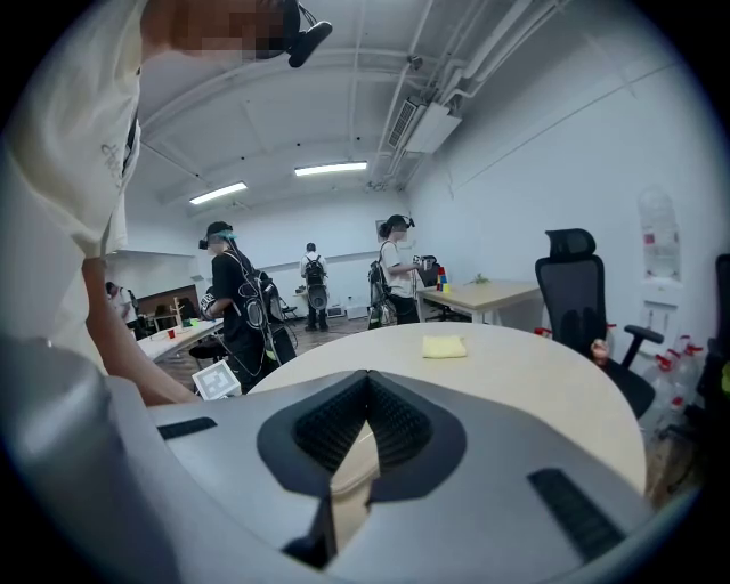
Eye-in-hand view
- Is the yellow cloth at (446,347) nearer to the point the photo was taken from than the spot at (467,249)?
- Yes.
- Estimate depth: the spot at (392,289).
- 1.46 m.
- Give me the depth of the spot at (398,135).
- 1.89 m.
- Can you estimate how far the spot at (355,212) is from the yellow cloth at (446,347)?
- 3.89 m.
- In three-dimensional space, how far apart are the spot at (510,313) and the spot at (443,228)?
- 1.79 m.
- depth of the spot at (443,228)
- 2.78 m.
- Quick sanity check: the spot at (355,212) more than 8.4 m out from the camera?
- No.
